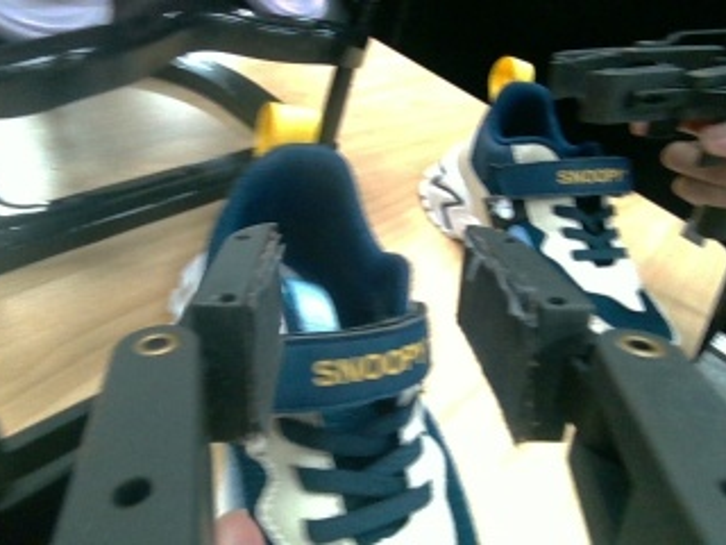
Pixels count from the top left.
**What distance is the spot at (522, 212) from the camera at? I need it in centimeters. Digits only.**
29.7

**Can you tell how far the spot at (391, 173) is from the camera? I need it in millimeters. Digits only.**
408

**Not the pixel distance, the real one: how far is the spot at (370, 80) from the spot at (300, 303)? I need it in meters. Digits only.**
0.415

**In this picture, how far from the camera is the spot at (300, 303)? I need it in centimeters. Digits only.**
19.5

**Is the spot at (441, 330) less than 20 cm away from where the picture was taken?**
No.

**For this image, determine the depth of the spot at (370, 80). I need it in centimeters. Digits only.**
54.3

